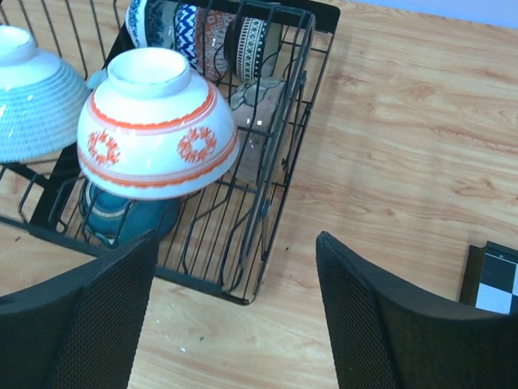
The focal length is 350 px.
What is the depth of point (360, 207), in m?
0.46
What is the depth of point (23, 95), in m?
0.22
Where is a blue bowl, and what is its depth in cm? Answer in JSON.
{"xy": [151, 215], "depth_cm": 39.7}
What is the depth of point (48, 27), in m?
0.57
